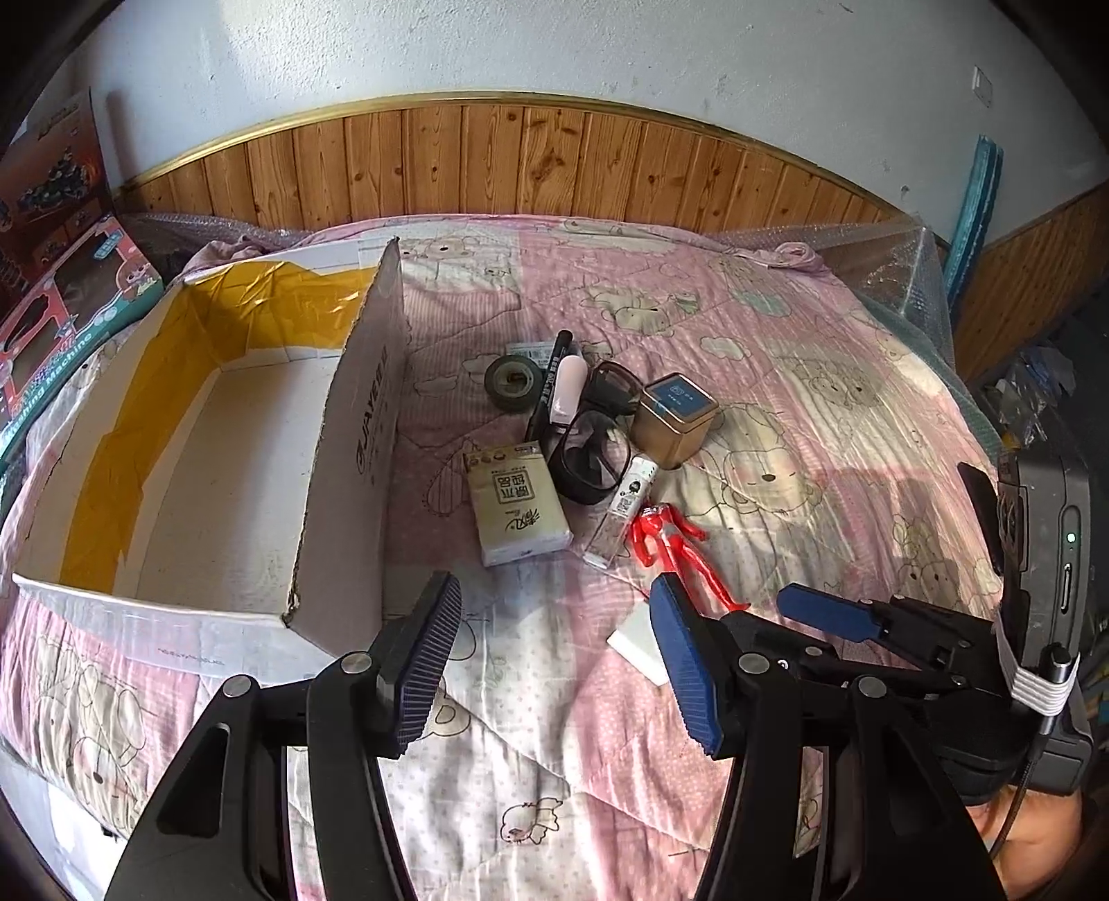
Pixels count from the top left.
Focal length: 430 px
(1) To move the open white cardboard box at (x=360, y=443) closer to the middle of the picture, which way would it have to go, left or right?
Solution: right
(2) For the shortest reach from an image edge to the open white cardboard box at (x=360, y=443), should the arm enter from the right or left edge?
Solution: left
